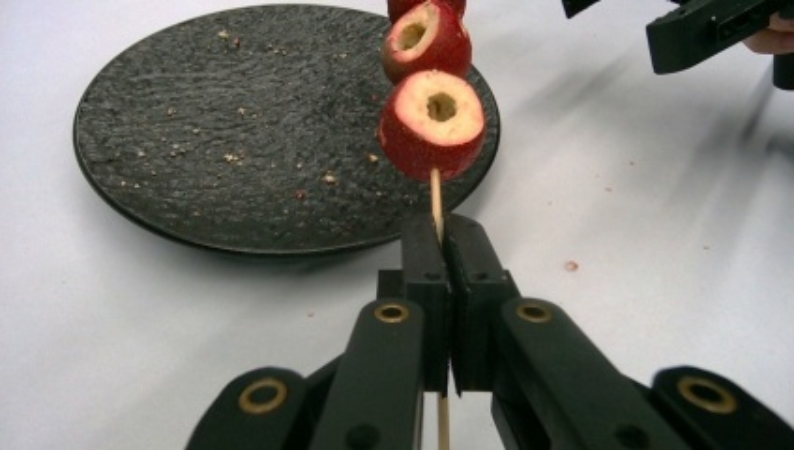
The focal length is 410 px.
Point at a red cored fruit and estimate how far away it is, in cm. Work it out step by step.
Pixel: (431, 132)
Endpoints: (381, 126), (484, 126)
Size in pixels = 484 − 381 = 103 px
True size ≈ 2.5 cm
Distance from the camera = focal length × true size ÷ size in pixels = 410 × 2.5 ÷ 103 = 10.0 cm
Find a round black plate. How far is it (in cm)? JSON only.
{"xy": [227, 147], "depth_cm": 20.1}
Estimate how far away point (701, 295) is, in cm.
18.4
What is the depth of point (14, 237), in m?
0.170
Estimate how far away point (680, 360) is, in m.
0.163
